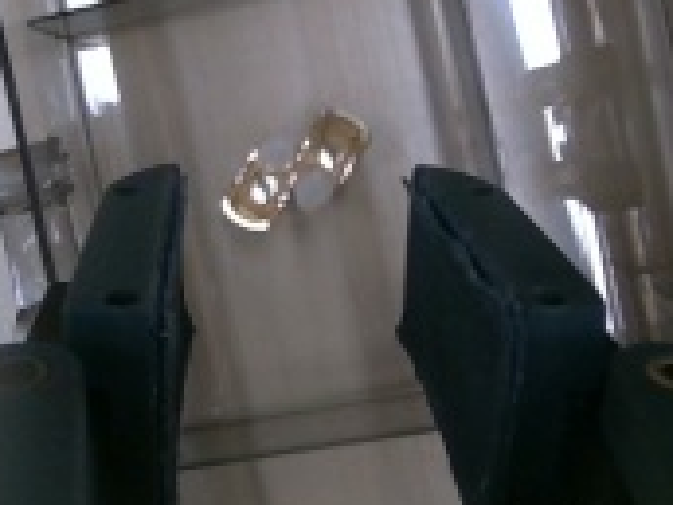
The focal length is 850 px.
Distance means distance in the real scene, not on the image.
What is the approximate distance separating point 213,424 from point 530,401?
0.269 ft

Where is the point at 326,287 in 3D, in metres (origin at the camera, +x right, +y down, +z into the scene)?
(-0.002, 0.006, 0.144)

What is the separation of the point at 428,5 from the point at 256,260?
0.166ft

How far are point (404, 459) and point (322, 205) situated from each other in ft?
0.148

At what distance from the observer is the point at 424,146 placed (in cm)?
14.2

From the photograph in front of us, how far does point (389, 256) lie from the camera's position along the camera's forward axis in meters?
0.144

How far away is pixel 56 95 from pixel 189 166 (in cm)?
2.6

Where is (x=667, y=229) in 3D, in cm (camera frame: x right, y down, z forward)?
(5.2, -0.4, 14.4)

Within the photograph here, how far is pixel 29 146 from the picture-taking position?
0.410ft

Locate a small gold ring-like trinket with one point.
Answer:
(295,170)

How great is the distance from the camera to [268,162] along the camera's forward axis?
0.142m

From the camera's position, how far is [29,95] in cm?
14.0

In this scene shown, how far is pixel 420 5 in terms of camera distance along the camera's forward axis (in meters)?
0.139

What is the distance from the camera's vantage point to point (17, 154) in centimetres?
12.5

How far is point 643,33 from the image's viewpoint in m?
0.139
